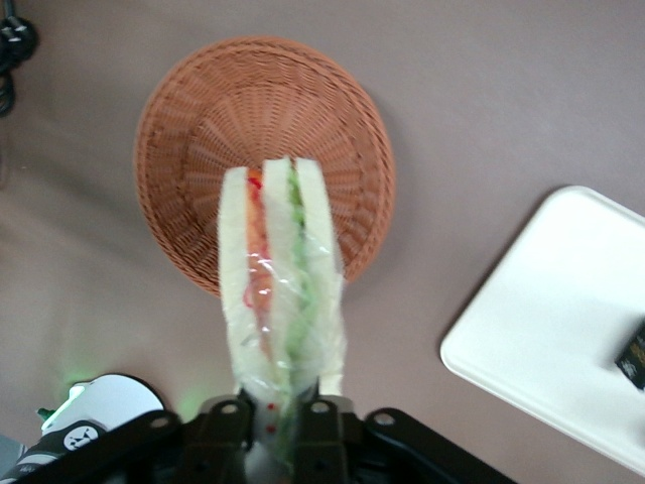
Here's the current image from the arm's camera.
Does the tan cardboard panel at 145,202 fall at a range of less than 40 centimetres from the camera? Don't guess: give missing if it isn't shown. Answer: missing
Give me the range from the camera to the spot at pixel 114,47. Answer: 46.2 centimetres.
